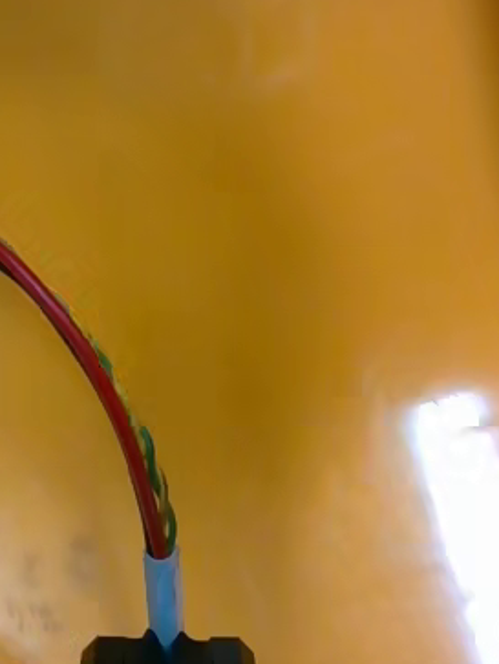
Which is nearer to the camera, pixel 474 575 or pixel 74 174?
pixel 74 174

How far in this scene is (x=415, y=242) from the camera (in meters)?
0.12

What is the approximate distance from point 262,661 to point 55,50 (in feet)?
0.37

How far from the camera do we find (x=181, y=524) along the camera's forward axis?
129 mm

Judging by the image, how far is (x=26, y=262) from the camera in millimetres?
114

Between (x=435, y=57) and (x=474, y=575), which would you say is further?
(x=474, y=575)

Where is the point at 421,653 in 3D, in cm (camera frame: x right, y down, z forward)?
(3.1, 5.9, 13.8)

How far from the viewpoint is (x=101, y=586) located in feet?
0.44

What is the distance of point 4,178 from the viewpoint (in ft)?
0.36

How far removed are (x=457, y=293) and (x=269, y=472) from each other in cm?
4.3

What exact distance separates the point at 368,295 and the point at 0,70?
67 millimetres

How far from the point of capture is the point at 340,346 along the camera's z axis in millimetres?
120

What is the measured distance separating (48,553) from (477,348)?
8.3cm

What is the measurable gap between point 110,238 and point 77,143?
0.62 inches

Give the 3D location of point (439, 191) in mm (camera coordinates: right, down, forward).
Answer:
(29, -22, 114)

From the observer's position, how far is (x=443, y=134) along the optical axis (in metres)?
0.11

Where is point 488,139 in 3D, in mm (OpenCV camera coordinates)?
(36, -29, 112)

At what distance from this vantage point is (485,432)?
0.12 m

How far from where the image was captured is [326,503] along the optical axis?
12.9cm
